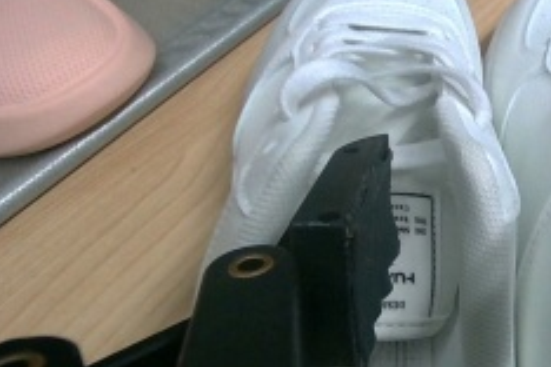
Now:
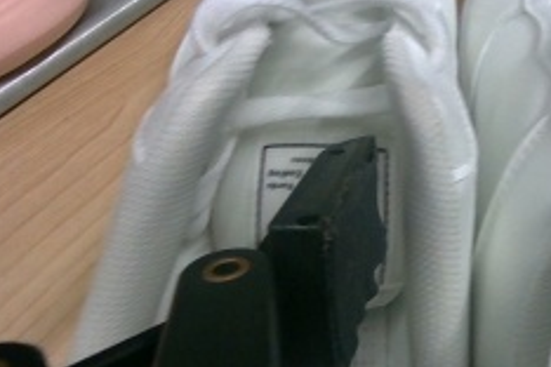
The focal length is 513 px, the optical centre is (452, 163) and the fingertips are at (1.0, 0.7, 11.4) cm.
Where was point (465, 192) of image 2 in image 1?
[512, 234]
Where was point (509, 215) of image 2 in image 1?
[546, 252]
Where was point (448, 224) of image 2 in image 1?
[498, 261]
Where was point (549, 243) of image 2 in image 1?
out of view
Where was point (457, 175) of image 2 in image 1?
[507, 219]
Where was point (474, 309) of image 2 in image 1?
[518, 335]
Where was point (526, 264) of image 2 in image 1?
out of view
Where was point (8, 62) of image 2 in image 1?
[89, 120]
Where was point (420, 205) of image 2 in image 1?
[477, 245]
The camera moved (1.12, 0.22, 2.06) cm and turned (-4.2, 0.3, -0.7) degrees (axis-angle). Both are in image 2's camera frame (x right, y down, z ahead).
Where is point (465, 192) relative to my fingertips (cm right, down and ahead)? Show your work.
Match in image 1: (512, 234)
Lens distortion: small
With the camera's turn undone = (512, 234) rotated by (4.2, -0.3, 0.7) degrees = (508, 197)
Disparity in x = 508 - 465 = 43 px
Pixels from centre = 508 - 452 = 56 px
Depth = (focal length * move right - pixels from centre * move ahead) / disparity = (513 * 1.12 - 56 * 2.06) / 43 = (574.56 - 115.36) / 43 = 459.2 / 43 = 10.7 cm
Right of the camera = (x - centre x) * depth / focal length = (465 - 452) * 10.7 / 513 = 0.3 cm
Down from the camera = (y - centre y) * depth / focal length = (192 - 163) * 10.7 / 513 = 0.6 cm
Offset = (right, down, depth) - fingertips = (0.3, 0.6, 10.7) - (1.0, 0.7, 11.4) = (-0.7, -0.1, -0.7) cm
Between the fingers? yes
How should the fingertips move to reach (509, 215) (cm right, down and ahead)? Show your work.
Match in image 1: (546, 252)
Lens distortion: small
With the camera's turn undone = (546, 252) rotated by (4.2, -0.3, 0.7) degrees = (541, 215)
Disparity in x = 541 - 509 = 32 px
Pixels from centre = 541 - 452 = 89 px
Depth = (focal length * move right - pixels from centre * move ahead) / disparity = (513 * 1.12 - 89 * 2.06) / 32 = (574.56 - 183.34) / 32 = 391.22 / 32 = 12.2 cm
Right of the camera = (x - centre x) * depth / focal length = (509 - 452) * 12.2 / 513 = 1.4 cm
Down from the camera = (y - centre y) * depth / focal length = (215 - 163) * 12.2 / 513 = 1.2 cm
Offset = (right, down, depth) - fingertips = (1.4, 1.2, 12.2) - (1.0, 0.7, 11.4) = (0.4, 0.5, 0.8) cm
Between the fingers? maybe
